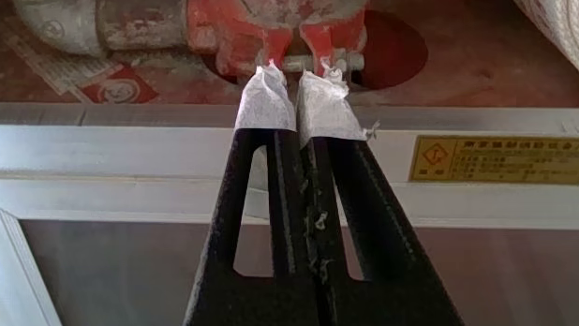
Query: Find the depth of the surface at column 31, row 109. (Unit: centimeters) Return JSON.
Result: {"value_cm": 33}
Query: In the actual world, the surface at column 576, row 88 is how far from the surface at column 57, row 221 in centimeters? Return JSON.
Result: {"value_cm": 32}
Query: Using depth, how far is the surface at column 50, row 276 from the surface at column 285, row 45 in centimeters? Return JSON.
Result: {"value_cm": 24}
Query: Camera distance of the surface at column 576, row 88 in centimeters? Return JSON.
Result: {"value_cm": 36}
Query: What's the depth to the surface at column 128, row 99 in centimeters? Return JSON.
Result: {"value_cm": 36}
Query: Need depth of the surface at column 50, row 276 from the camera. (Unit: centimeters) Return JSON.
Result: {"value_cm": 42}
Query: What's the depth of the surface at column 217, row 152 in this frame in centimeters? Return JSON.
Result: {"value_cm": 33}
